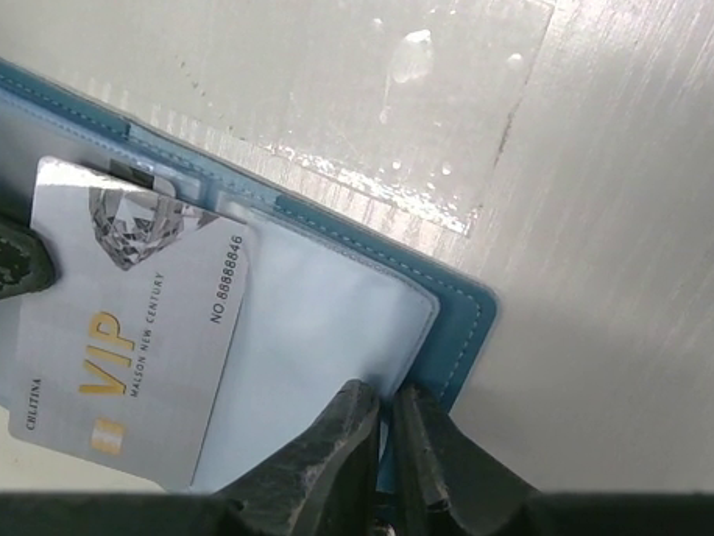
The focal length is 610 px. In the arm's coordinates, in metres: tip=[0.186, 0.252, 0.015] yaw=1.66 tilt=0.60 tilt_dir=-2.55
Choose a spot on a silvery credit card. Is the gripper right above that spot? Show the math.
Silvery credit card: at (122, 346)
Going straight down, the gripper lands at: (391, 399)
Error right in the picture: about -0.073 m
Error up in the picture: about 0.008 m
Picture right, in the arm's axes = (cos(yaw), sin(yaw)) = (cos(1.66), sin(1.66)) = (-0.089, 0.996)
Picture up, in the arm's axes = (-sin(yaw), cos(yaw)) = (-0.996, -0.089)
Move = error right * picture right + error up * picture up = -0.073 * (-0.089, 0.996) + 0.008 * (-0.996, -0.089) = (-0.001, -0.073) m
Goal = tip + move = (0.186, 0.252) + (-0.001, -0.073) = (0.185, 0.179) m
Distance to move = sqrt((-0.001)^2 + (-0.073)^2) = 0.073 m
Lined up (within 0.02 m)? 0.073 >= 0.02, so no
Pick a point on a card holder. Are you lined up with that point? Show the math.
Card holder: at (343, 304)
Going straight down, the gripper lands at: (391, 399)
Error right in the picture: about -0.012 m
Error up in the picture: about 0.024 m
Picture right, in the arm's axes = (cos(yaw), sin(yaw)) = (cos(1.66), sin(1.66)) = (-0.089, 0.996)
Picture up, in the arm's axes = (-sin(yaw), cos(yaw)) = (-0.996, -0.089)
Move = error right * picture right + error up * picture up = -0.012 * (-0.089, 0.996) + 0.024 * (-0.996, -0.089) = (-0.023, -0.014) m
Goal = tip + move = (0.186, 0.252) + (-0.023, -0.014) = (0.163, 0.238) m
Distance to move = sqrt((-0.023)^2 + (-0.014)^2) = 0.027 m
Lined up (within 0.02 m)? 0.027 >= 0.02, so no
